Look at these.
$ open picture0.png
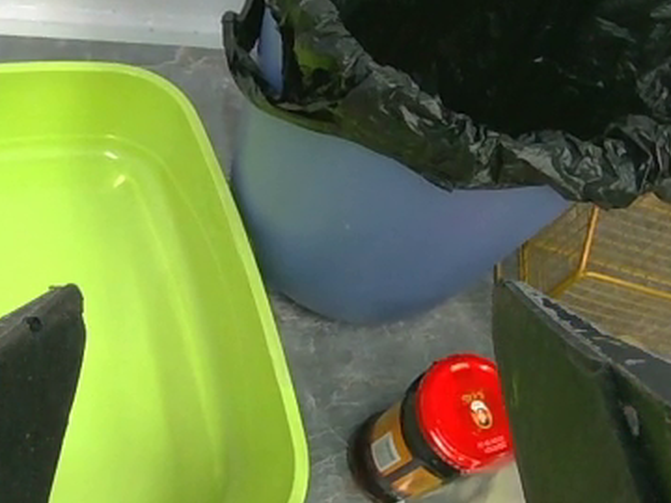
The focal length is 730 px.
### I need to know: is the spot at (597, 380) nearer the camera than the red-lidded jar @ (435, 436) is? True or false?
true

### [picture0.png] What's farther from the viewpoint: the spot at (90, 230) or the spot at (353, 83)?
the spot at (90, 230)

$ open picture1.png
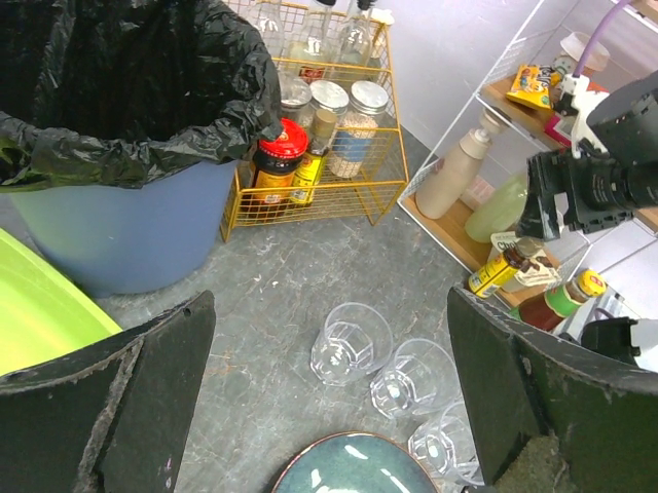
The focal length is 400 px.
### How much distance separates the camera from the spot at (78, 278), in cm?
43.4 cm

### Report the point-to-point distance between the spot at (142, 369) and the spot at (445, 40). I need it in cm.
87.4 cm

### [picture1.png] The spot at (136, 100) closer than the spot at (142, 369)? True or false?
false

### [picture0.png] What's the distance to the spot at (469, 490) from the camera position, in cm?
48.1 cm

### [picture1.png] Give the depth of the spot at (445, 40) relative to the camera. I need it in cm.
79.9 cm

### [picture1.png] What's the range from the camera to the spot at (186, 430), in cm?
12.2 cm

